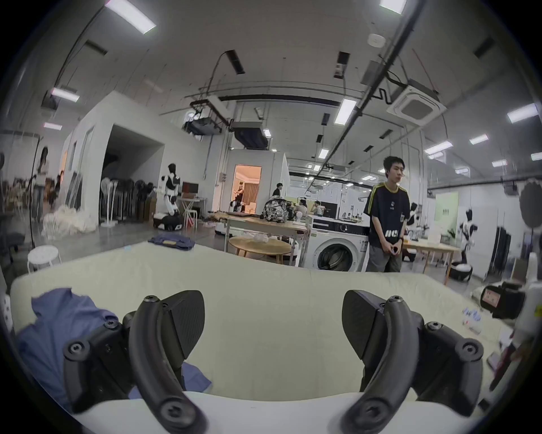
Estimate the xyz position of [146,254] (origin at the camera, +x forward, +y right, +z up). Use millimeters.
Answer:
(631, -621, -184)

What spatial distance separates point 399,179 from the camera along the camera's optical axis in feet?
3.59

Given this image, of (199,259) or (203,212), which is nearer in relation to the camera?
(199,259)

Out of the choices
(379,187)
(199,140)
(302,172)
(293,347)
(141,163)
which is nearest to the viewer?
(293,347)

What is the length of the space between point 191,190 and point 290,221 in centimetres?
444.1

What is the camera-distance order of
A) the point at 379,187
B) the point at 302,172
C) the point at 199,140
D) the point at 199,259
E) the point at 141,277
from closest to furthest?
the point at 141,277 → the point at 199,259 → the point at 379,187 → the point at 199,140 → the point at 302,172

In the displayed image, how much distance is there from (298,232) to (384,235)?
2.719 feet

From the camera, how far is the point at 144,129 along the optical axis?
301.0 cm

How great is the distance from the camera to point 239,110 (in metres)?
5.56

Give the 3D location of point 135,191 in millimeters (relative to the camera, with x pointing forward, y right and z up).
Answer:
(3531, -3927, 744)

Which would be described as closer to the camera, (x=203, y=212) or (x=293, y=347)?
(x=293, y=347)

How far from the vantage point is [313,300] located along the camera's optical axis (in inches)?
22.35

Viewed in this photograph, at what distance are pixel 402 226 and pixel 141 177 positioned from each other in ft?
20.47

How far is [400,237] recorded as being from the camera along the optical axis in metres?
1.16

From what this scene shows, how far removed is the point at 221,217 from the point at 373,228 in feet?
4.70

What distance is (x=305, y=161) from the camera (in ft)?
25.93

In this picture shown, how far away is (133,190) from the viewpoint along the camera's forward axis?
3415mm

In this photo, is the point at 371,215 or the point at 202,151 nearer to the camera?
the point at 371,215

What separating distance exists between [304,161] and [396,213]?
7362mm

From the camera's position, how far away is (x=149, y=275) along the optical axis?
47.9cm

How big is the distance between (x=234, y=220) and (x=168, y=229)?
2.36 metres

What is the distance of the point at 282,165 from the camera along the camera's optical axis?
6.30 meters

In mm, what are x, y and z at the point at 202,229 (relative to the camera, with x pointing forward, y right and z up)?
(4076, -1850, -326)
